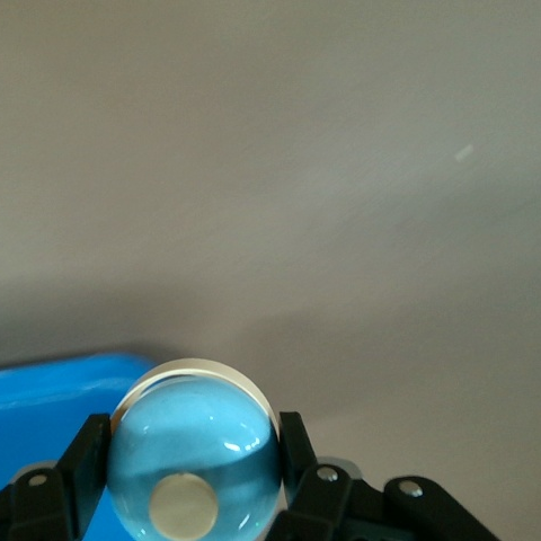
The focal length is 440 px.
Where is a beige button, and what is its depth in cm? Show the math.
Position in the image: (183, 502)
Endpoints: (150, 507), (218, 507)
Apparent size = 218 − 150 = 68 px
Actual size ≈ 1.9 cm
Depth = focal length × actual size / apparent size = 440 × 1.9 / 68 = 12.3 cm
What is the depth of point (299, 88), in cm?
24.7
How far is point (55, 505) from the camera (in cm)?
9.9
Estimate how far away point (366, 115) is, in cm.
25.0
